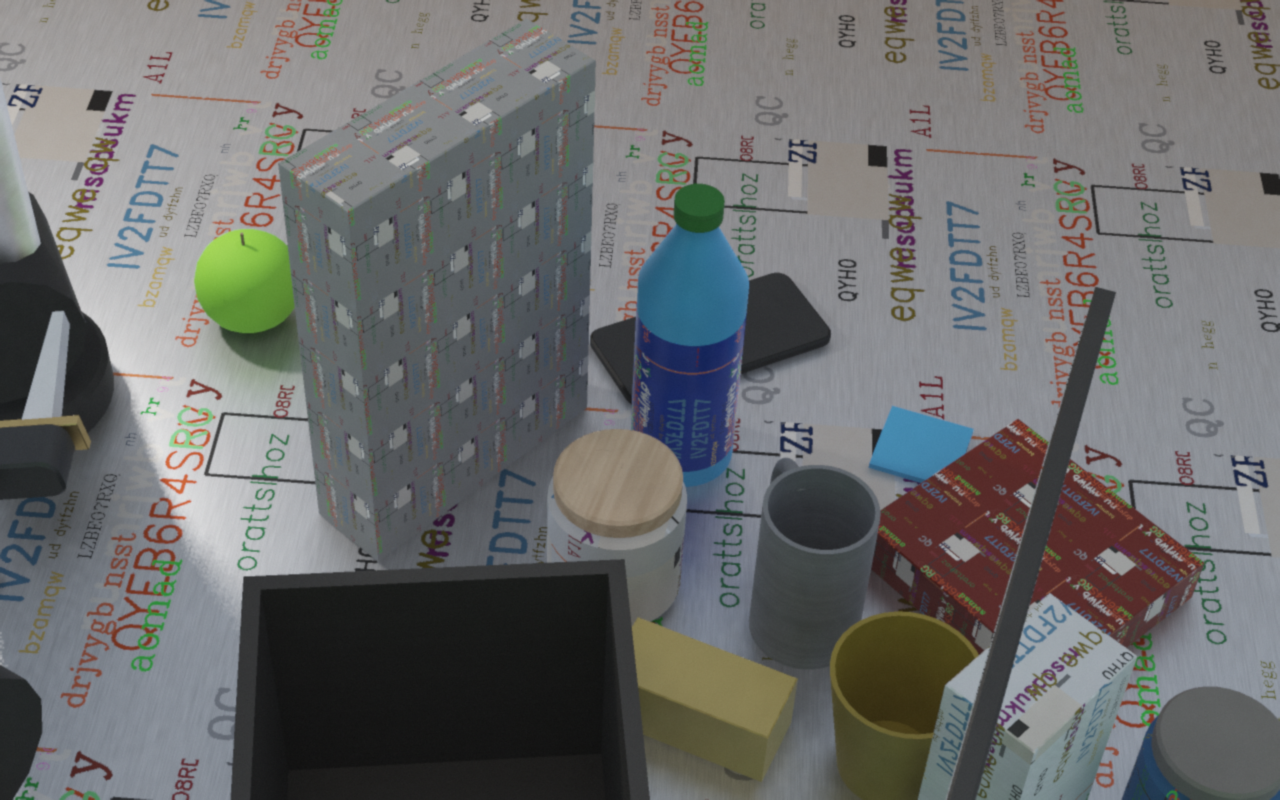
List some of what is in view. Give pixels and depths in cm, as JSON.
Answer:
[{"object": "box", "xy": [980, 530], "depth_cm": 129.8}]

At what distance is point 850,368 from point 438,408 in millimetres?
324

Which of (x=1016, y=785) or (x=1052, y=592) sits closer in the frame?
(x=1016, y=785)

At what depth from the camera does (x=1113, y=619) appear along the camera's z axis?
125.2 cm

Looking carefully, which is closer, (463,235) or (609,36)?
(463,235)

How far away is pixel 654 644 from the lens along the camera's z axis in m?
1.216

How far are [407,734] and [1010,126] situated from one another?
2.446 ft

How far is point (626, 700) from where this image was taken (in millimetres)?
1036

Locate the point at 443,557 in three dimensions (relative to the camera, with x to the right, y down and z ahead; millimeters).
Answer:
(-125, 100, 1314)

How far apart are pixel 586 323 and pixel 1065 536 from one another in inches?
13.15

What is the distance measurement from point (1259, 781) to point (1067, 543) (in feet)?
0.778

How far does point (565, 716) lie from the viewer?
1182mm

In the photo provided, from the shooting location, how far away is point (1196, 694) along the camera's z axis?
1.130 m

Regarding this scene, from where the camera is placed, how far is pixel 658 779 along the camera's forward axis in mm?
1205

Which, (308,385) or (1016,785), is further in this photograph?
(308,385)

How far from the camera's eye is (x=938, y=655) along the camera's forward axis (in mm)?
1191

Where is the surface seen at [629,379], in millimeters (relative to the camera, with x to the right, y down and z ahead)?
(-7, -14, 1418)

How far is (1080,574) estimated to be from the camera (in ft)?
4.186
